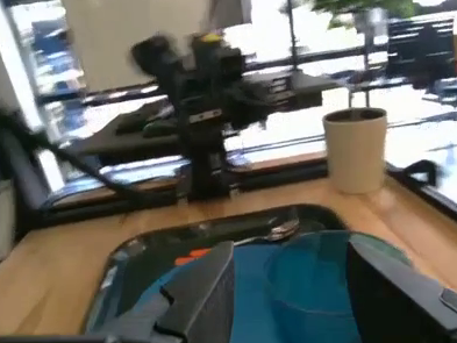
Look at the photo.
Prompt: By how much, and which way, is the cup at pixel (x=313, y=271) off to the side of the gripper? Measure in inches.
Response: 1.0 inches to the right.

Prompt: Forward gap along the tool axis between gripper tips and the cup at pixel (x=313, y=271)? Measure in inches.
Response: 5.0 inches.

